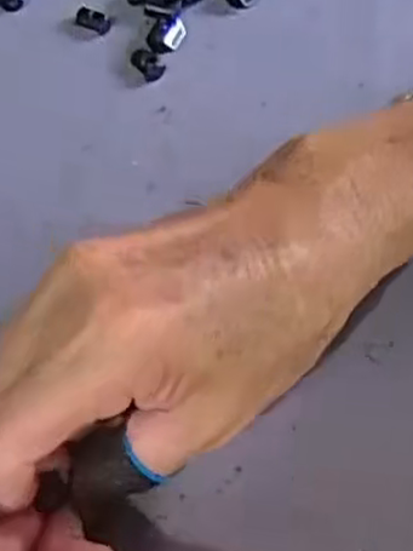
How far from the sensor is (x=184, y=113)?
347 mm

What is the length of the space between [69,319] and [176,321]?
2.8 cm

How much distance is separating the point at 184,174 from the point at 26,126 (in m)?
0.068

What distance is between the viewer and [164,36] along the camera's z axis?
0.359 meters

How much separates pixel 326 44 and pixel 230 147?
0.063 meters

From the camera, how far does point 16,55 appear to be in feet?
1.161

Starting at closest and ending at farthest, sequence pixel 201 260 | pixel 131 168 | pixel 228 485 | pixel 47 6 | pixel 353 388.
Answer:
pixel 201 260
pixel 228 485
pixel 353 388
pixel 131 168
pixel 47 6

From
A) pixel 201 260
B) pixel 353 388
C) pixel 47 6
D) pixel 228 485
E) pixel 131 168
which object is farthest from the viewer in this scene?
pixel 47 6

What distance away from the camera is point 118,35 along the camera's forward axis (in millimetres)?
362

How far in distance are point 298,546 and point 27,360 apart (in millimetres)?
119

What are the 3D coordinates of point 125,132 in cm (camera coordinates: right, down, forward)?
(-3.3, -5.6, 34.1)

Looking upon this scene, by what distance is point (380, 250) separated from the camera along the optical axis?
0.253 m

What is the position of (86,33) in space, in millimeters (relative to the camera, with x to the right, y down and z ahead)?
(-50, -99, 362)

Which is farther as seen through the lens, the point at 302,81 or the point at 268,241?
the point at 302,81

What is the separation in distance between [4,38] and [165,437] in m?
0.199

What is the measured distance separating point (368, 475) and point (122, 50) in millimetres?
196

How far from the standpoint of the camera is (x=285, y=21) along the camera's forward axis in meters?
0.371

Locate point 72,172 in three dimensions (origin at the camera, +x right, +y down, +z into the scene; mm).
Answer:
(-53, -40, 331)

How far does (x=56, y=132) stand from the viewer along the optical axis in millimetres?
342

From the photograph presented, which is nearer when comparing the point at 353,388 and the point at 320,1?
the point at 353,388

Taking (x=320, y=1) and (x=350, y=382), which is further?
(x=320, y=1)

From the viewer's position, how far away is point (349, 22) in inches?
14.63

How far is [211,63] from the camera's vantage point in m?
0.357
